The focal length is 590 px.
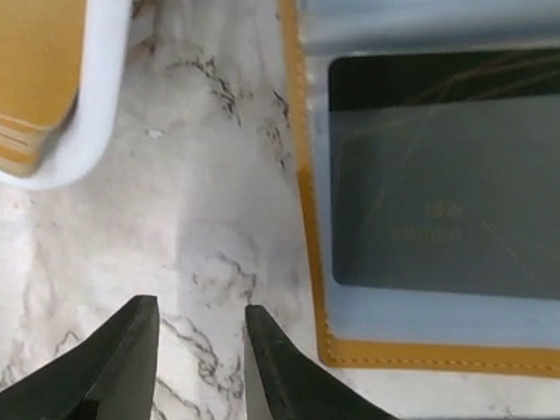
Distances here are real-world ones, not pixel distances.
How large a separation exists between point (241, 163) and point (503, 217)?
6.1 cm

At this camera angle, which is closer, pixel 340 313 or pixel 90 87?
pixel 90 87

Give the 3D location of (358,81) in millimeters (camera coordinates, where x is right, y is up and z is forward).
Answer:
(15, 26, 122)

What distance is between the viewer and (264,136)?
0.14 meters

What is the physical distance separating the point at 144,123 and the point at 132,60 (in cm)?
1.6

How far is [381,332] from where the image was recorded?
14.8cm

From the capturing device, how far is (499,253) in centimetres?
13.1

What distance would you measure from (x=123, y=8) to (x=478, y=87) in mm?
68

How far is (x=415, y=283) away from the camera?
0.455 feet

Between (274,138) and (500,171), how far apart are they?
51 millimetres

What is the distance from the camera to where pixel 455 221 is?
13.0 centimetres

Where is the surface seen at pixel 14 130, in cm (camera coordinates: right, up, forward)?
(-4.8, 1.4, 10.1)

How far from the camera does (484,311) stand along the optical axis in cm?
13.8

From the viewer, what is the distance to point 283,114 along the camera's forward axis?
14.0 cm

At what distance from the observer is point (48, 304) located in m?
0.18

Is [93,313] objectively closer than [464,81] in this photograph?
No

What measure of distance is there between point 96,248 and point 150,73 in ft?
0.19

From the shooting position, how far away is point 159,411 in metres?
0.19

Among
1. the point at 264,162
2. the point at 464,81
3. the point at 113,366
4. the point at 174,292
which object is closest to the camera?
the point at 113,366

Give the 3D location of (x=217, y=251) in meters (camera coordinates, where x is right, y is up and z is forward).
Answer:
(-0.017, -0.012, 0.160)

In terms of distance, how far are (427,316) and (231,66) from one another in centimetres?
7.5

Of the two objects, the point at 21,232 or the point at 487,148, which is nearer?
the point at 487,148

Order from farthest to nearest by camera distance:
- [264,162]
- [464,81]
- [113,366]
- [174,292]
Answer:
1. [174,292]
2. [264,162]
3. [464,81]
4. [113,366]
